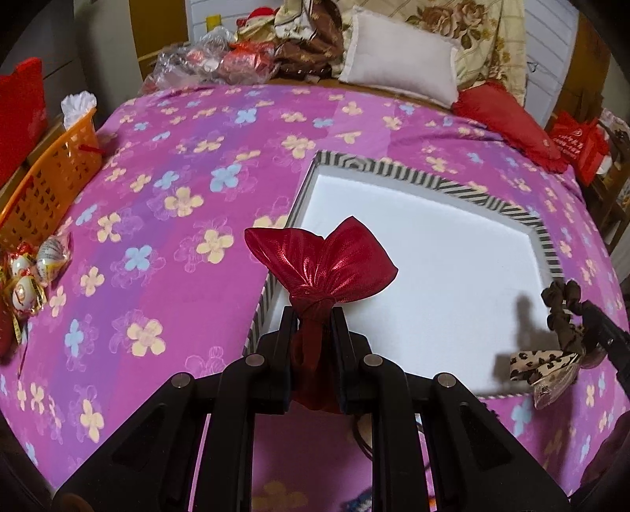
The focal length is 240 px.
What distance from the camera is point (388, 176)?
253 millimetres

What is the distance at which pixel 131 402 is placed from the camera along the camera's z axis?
0.440 feet

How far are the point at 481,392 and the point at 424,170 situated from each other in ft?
0.959

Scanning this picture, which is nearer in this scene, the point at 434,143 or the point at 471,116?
the point at 434,143

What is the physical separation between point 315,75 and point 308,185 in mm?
618

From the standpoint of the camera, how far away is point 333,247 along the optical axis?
125mm

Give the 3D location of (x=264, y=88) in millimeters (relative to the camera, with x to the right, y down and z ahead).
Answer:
(-115, -415, 479)

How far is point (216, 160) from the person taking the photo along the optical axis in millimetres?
299

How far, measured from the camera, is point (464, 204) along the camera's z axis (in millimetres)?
255

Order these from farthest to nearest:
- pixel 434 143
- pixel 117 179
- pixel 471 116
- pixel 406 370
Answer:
pixel 471 116 > pixel 434 143 > pixel 117 179 > pixel 406 370

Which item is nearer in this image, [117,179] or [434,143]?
[117,179]

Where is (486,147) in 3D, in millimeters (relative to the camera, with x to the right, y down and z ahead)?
(388, -245, 392)

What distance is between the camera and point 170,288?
195 mm

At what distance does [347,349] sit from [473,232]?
0.249 meters

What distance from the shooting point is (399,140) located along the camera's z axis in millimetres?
325

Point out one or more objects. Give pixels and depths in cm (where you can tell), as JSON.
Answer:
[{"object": "brown scrunchie", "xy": [561, 307]}, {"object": "striped box", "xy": [410, 173], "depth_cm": 24.4}, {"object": "orange basket", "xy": [51, 177]}, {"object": "shiny red pouch", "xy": [327, 264], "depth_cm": 12.0}]

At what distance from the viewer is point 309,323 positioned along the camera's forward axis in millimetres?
105

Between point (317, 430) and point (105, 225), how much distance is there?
1.054 feet
